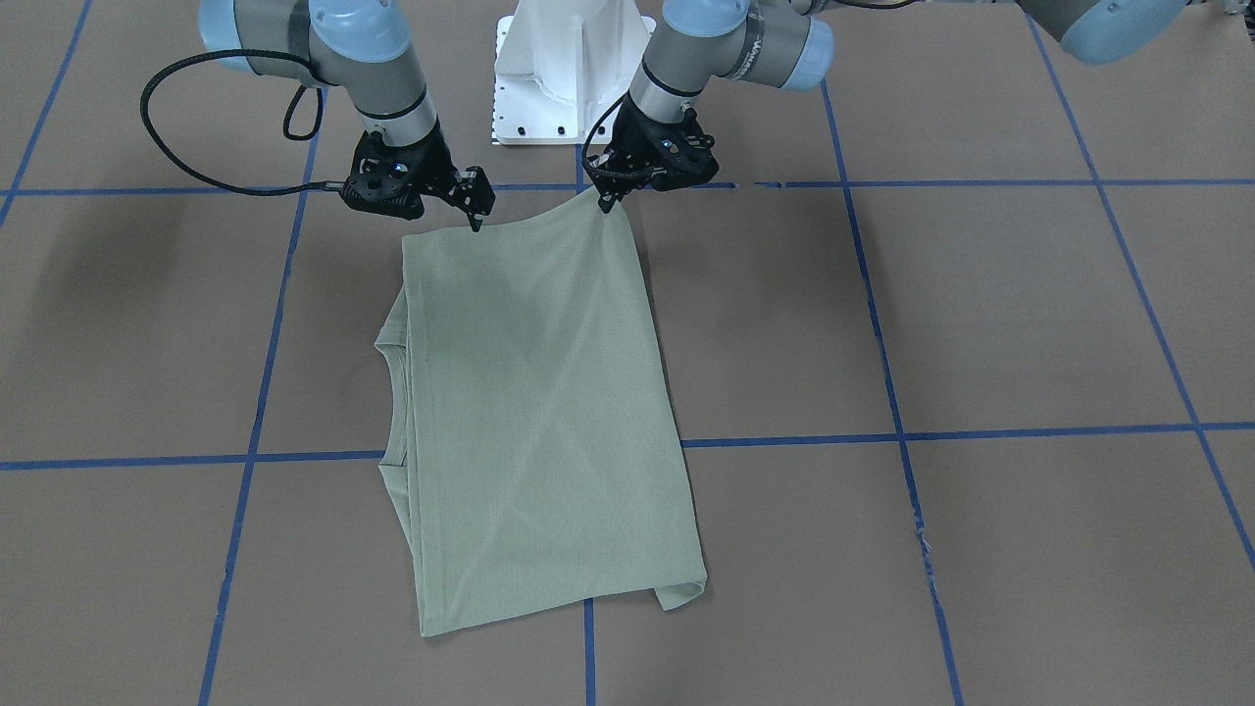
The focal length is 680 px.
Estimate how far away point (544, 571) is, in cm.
75.6
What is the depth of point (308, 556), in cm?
76.6
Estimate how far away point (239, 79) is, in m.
1.062
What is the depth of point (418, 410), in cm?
83.6
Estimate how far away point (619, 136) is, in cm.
79.3
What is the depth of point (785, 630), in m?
0.755
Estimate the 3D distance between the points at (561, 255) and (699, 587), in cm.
46.3
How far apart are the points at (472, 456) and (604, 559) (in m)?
0.202
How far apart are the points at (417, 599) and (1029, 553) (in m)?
0.715
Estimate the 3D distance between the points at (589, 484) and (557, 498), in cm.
4.1
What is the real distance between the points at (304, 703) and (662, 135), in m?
0.716
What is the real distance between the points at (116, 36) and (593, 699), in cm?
122.4
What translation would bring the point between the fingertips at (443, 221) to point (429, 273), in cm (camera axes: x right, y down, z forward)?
-3.0, 6.2, 4.3
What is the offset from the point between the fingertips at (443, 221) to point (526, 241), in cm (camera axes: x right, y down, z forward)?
9.7, 1.6, 6.1
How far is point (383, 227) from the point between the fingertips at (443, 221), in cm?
13.9
